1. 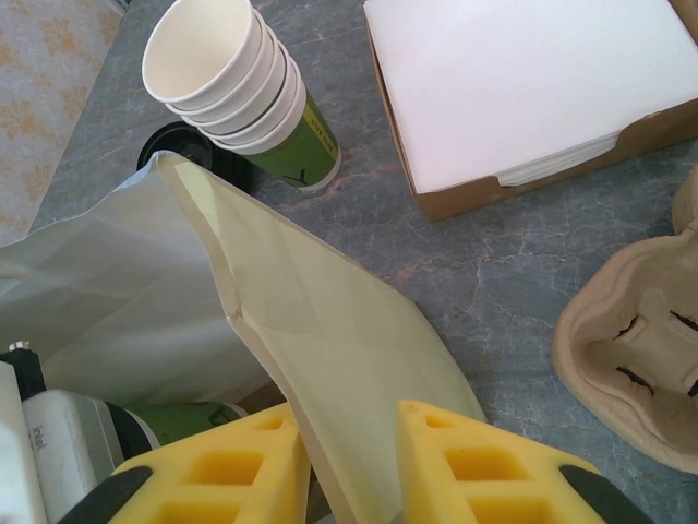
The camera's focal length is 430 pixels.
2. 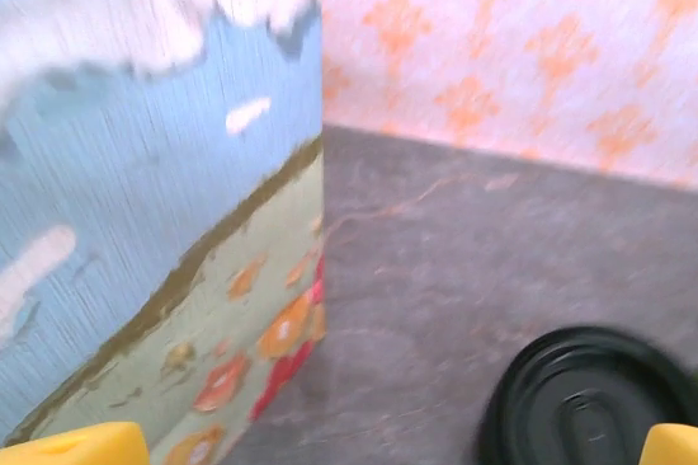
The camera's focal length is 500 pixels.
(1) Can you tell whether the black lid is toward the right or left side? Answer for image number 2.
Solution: right
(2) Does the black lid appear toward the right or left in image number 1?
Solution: left
